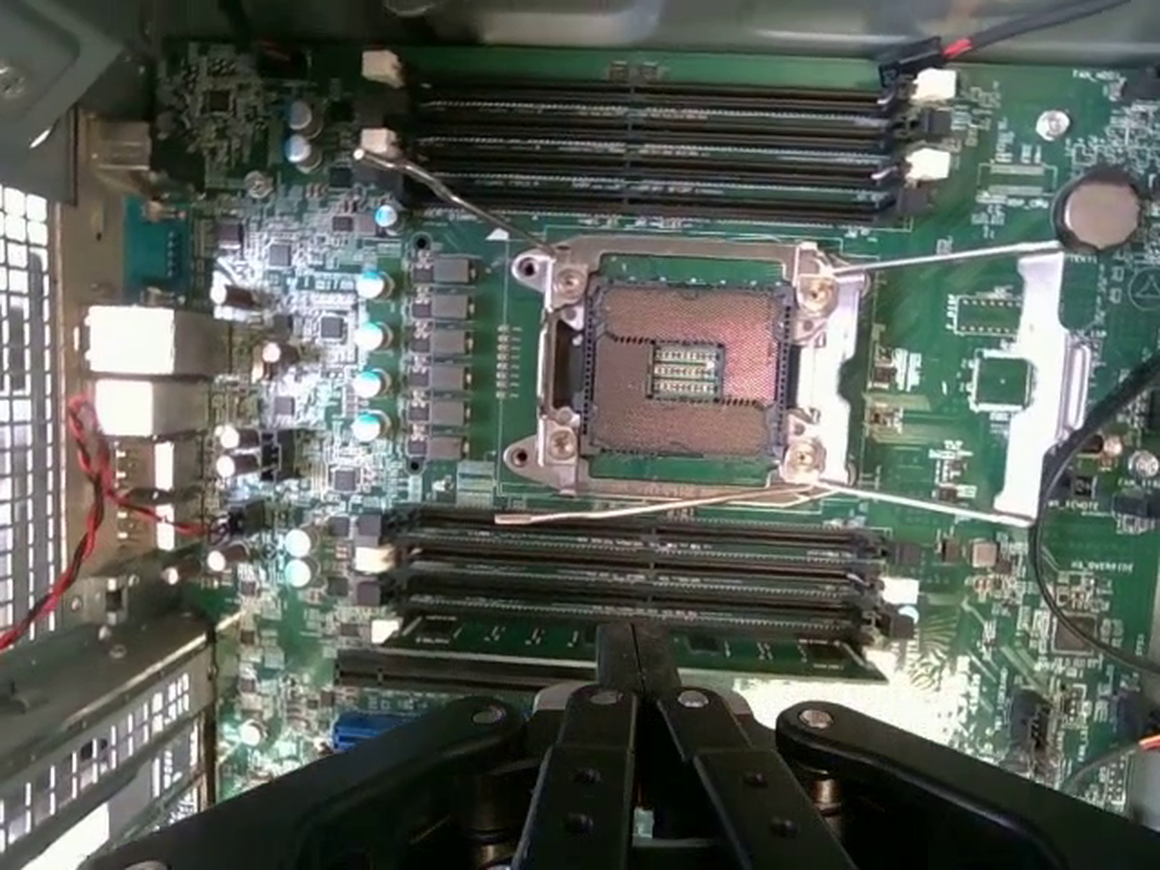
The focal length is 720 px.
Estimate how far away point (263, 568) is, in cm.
22.1
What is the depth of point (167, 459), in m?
0.203
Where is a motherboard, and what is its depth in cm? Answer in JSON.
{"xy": [437, 408], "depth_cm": 20.7}
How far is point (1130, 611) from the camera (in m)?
0.205
